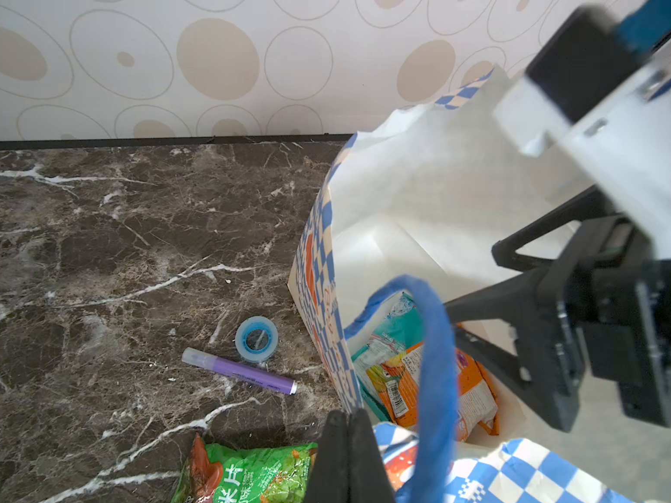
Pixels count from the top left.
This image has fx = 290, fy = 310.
### how much sideways and how much vertical for the gripper to target the green snack packet at 232,485
left by 10.7 centimetres, down by 21.3 centimetres

### Determine whether the small blue tape roll is within 50 centimetres of the end-effector fingertips.
yes

### How much more forward travel do the fingers need to be level with the purple pen?
18.1 centimetres

### how far is the purple pen off the gripper centerline, left or right?
left by 13.6 centimetres

### how far forward must the claw go to be level with the green snack packet at 232,485
9.2 centimetres

